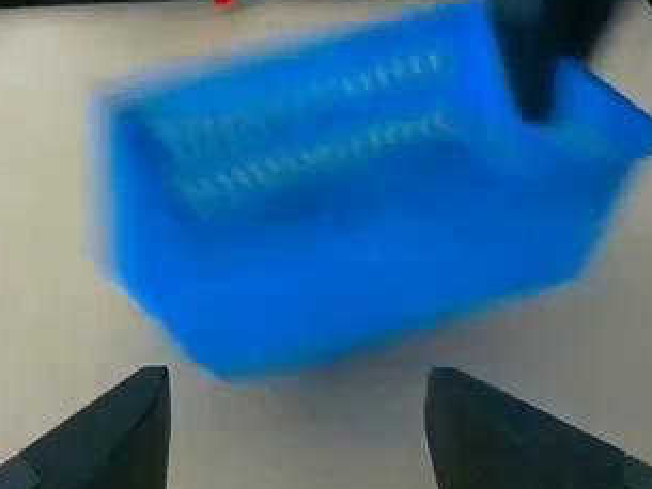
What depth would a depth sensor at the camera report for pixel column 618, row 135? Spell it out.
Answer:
twenty-one centimetres
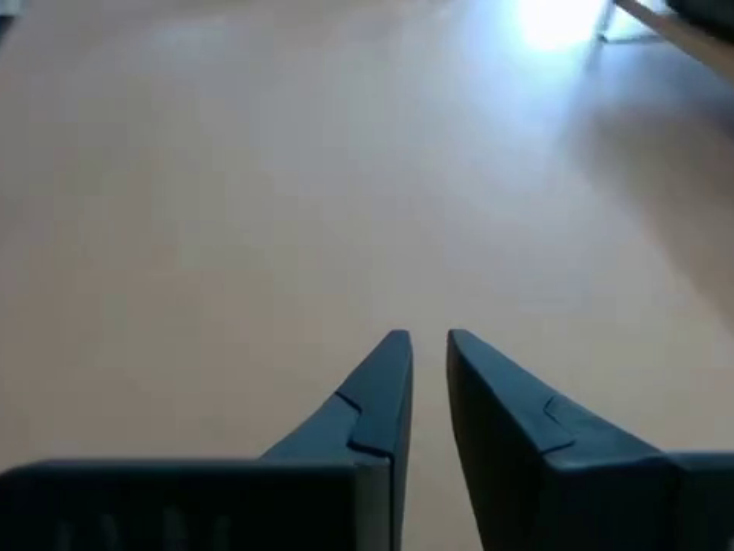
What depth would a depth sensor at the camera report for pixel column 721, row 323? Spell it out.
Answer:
twenty-five centimetres
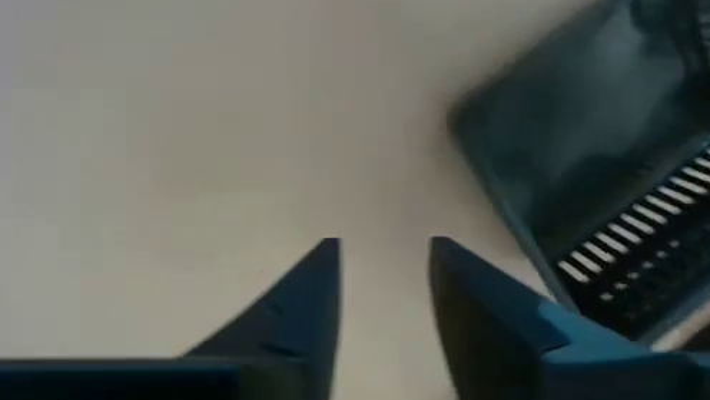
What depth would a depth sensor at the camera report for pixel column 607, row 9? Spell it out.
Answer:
twenty centimetres
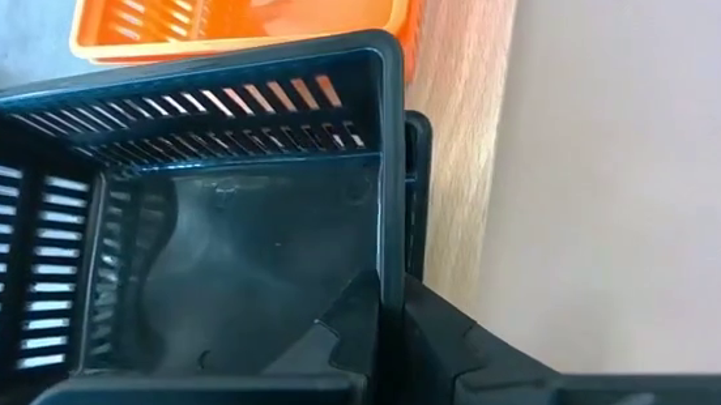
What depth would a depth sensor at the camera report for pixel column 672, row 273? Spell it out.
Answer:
twenty centimetres
